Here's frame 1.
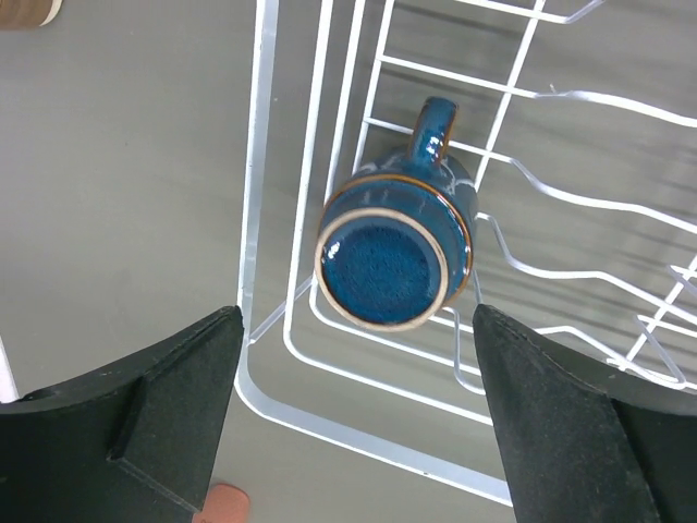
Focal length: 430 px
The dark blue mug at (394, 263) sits 15 cm from the camera.
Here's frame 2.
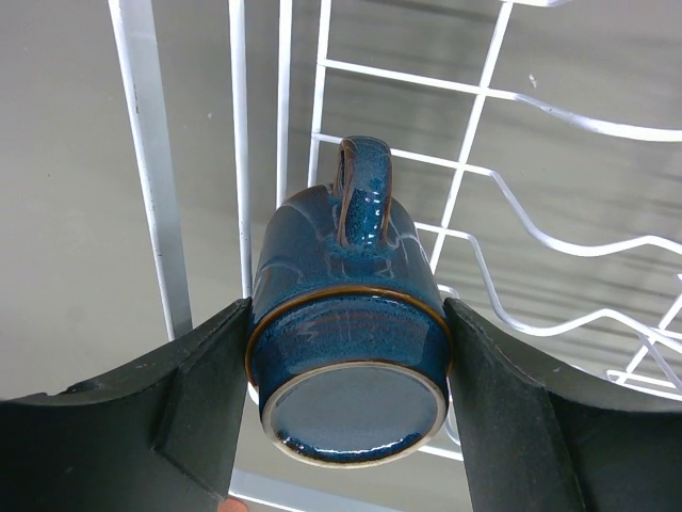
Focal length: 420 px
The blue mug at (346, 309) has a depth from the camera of 11 cm.
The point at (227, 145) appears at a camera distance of 21 cm.
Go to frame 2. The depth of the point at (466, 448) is 12 cm.
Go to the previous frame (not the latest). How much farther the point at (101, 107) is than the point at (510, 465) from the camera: 16 cm.
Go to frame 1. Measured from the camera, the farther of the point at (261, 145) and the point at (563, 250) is the point at (563, 250).
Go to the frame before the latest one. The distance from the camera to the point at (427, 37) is 21 cm.
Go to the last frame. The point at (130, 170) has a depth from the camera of 23 cm.
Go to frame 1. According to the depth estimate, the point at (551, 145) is 22 cm from the camera.
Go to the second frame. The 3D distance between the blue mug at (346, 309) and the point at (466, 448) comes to 5 cm.
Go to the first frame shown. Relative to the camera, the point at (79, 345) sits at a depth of 41 cm.
